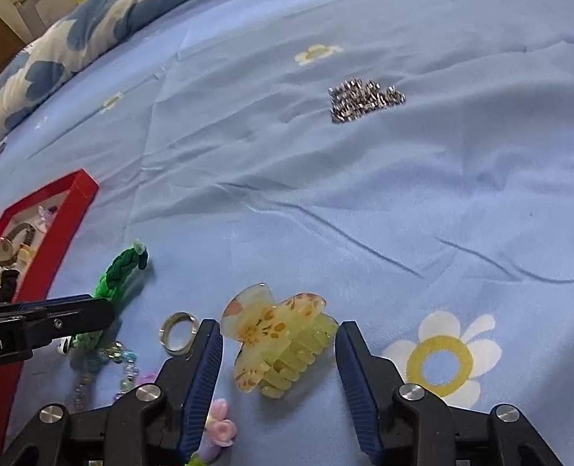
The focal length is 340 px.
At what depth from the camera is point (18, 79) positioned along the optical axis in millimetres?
683

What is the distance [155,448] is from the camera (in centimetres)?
6.1

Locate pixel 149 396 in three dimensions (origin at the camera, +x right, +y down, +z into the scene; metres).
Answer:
(-0.034, 0.041, 0.072)

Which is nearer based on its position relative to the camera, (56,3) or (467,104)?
(467,104)

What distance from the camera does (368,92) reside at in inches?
9.22

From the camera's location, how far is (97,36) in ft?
2.228

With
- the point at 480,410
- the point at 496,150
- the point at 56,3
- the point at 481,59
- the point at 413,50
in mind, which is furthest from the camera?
the point at 56,3

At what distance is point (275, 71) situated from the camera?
0.299 metres

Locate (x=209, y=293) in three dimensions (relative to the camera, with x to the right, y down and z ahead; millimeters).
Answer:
(-41, 32, 172)

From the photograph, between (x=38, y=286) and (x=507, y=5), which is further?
(x=507, y=5)

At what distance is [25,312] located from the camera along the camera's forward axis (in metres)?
0.128

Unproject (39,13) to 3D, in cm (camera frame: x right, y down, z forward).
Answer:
(-127.0, -116.0, 110.3)

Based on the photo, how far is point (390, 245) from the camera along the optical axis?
15.0cm

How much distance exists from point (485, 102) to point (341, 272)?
0.142 metres

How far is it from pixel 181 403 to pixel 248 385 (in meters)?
0.045

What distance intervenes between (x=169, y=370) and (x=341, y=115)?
0.658ft

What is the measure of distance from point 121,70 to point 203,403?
646mm

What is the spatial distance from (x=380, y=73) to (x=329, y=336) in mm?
217

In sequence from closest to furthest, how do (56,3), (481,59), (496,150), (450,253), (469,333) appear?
(469,333)
(450,253)
(496,150)
(481,59)
(56,3)

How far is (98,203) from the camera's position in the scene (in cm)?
27.8

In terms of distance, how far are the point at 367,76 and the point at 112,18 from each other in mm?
789

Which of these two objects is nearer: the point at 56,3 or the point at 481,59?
the point at 481,59

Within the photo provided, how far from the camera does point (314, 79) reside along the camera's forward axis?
268 mm
